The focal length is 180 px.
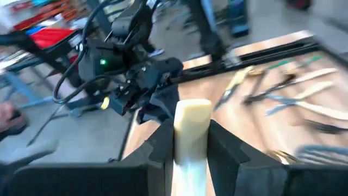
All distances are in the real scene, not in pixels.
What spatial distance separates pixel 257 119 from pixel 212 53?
308 millimetres

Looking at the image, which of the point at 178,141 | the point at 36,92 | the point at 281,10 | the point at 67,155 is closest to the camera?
the point at 178,141

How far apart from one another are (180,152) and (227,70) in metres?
0.678

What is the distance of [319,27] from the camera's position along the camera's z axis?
2.079 meters

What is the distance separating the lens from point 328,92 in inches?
19.56

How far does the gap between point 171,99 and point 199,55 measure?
226.9 centimetres

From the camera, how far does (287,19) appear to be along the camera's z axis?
2.462 meters

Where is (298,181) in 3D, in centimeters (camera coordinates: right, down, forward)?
(2.6, 1.8, 3.7)

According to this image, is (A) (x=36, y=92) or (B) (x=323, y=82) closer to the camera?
(B) (x=323, y=82)

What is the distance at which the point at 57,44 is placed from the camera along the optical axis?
5.218 feet

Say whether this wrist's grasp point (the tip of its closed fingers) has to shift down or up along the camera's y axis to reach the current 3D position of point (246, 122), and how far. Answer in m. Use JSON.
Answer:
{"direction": "down", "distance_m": 0.056}

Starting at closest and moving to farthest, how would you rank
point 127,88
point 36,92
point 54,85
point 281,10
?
point 127,88 < point 54,85 < point 281,10 < point 36,92

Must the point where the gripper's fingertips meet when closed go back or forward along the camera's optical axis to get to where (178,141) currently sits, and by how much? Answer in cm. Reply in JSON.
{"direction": "back", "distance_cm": 1.9}

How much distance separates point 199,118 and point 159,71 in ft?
0.666

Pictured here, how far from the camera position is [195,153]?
3.65 inches

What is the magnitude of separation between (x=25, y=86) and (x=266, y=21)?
3.719m

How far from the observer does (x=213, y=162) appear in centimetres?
8.6

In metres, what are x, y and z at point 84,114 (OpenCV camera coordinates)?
(-1.091, 0.226, 2.166)

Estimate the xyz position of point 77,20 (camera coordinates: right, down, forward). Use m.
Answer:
(-1.101, -0.866, 2.017)

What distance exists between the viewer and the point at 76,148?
174.6 centimetres

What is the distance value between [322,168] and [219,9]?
130.57 inches

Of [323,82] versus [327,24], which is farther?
[327,24]

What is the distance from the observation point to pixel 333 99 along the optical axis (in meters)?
0.475

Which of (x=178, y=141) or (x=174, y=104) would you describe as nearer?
(x=178, y=141)

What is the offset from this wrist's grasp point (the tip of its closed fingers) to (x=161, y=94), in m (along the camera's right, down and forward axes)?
(-0.032, -0.022, 0.209)

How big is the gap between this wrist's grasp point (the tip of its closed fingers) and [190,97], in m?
0.569

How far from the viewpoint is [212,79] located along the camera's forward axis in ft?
2.358
